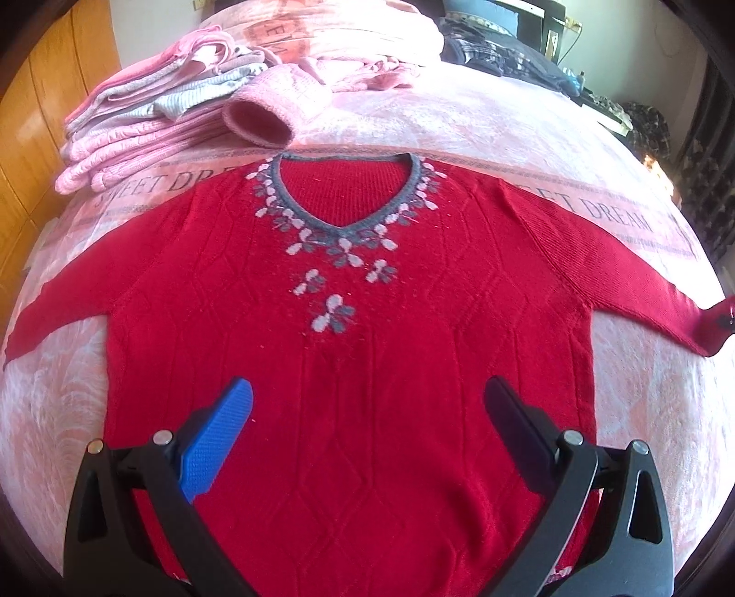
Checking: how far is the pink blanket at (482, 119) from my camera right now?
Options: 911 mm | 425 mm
425 mm
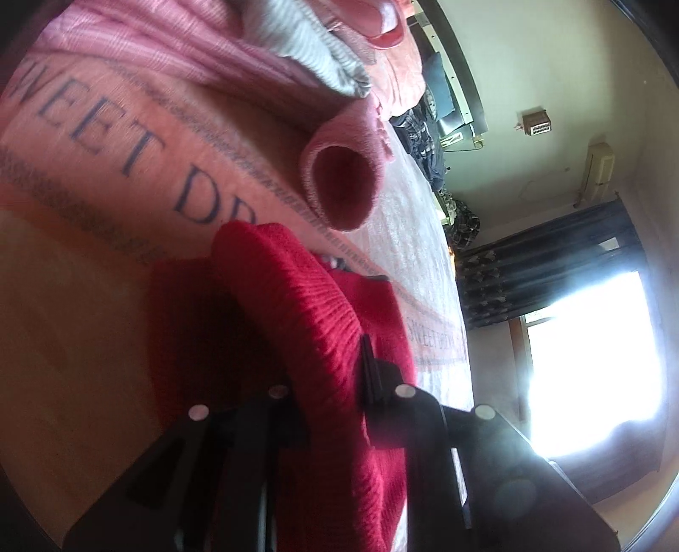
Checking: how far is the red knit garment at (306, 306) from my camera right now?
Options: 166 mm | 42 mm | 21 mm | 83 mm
83 mm
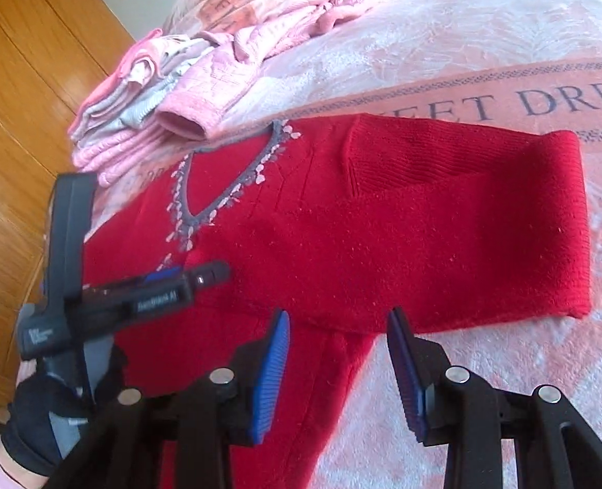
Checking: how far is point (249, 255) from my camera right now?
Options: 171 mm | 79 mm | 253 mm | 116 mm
253 mm
